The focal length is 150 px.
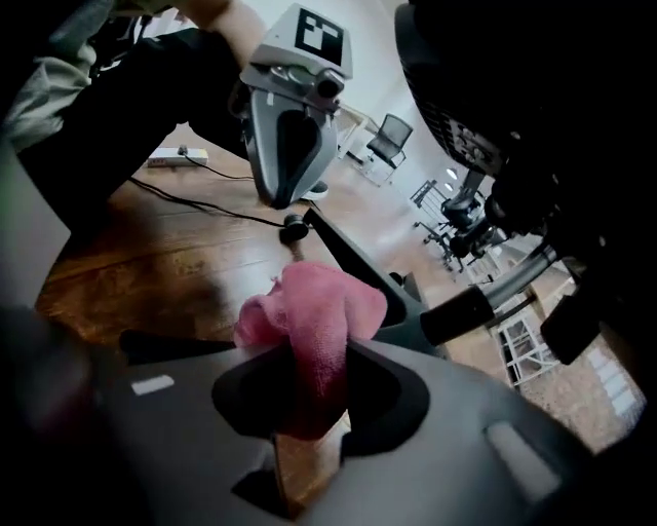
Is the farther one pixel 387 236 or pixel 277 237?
pixel 387 236

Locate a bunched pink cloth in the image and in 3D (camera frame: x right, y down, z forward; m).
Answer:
[314,307], at (-0.006, 0.030, 0.093)

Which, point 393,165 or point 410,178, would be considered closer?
point 393,165

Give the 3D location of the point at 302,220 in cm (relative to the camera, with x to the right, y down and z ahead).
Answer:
(-5.6, -9.8, 37.7)

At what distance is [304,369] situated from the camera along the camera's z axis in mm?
77

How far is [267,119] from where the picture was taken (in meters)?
0.102

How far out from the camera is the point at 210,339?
18.1 cm

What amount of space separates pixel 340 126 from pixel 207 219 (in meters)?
3.126

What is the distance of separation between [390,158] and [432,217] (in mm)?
2955

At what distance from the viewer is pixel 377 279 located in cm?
23.6

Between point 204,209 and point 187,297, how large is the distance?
21.9 cm

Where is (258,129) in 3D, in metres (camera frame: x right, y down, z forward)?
(-0.054, -0.105, 0.098)

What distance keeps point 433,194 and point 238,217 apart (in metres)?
5.125

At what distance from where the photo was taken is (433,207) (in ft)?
12.405

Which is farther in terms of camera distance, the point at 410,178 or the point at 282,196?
the point at 410,178

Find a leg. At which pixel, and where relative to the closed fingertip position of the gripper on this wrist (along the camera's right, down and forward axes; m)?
(353, 253), offset (0.058, -0.064, 0.165)

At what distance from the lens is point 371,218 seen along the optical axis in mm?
918

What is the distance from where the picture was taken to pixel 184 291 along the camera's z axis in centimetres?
19.4

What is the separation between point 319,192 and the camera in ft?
1.924
